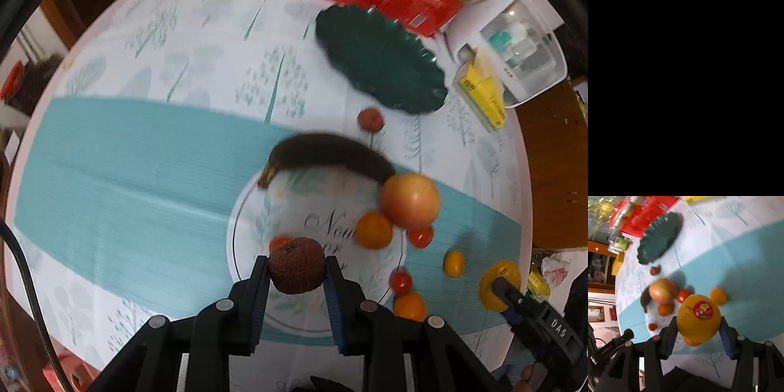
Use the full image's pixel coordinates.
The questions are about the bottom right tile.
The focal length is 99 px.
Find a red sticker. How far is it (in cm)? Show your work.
Location: (703, 311)
Edges: (695, 303), (710, 318)
Size in pixels = sqrt((710 - 695)^2 + (318 - 303)^2) = 21 px
Real size ≈ 2.0 cm
Depth = focal length * real size / size in pixels = 99 * 2.0 / 21 = 9.4 cm
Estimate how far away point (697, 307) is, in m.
0.093
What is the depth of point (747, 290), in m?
0.173
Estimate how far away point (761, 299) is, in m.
0.158
